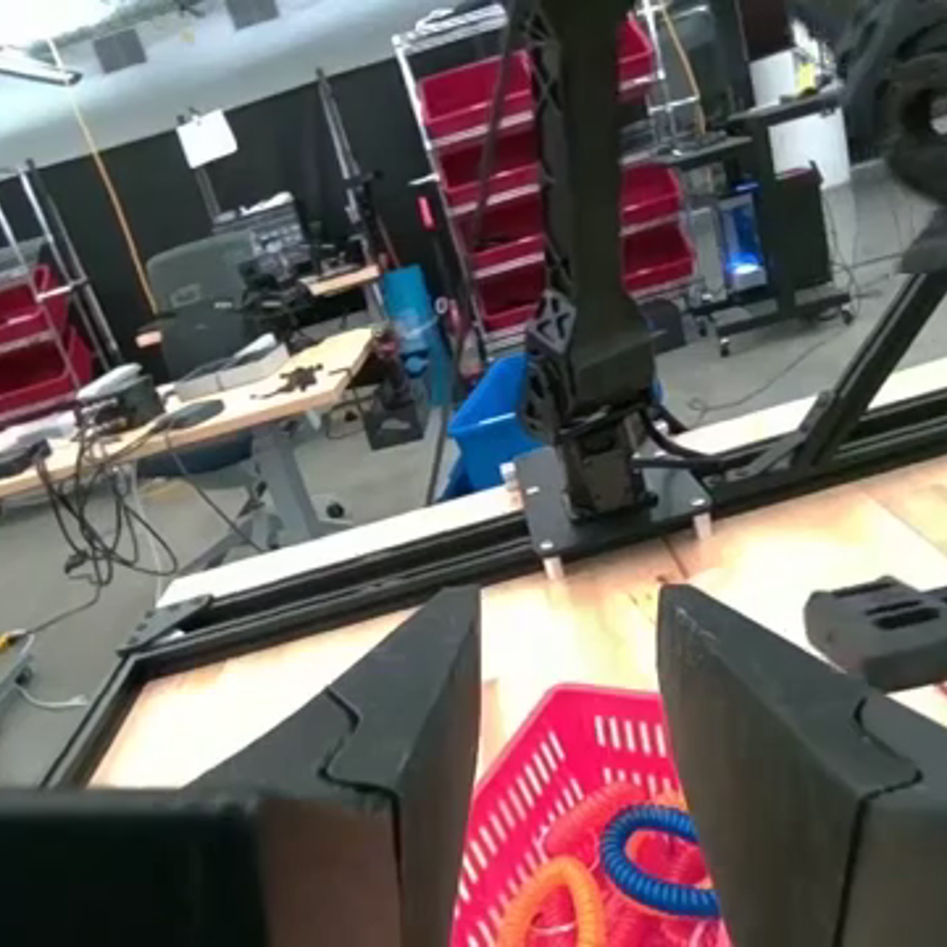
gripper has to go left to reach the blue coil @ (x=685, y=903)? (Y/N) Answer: N
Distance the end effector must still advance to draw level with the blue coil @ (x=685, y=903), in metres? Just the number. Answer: 0.124
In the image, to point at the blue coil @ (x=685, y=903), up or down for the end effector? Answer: down
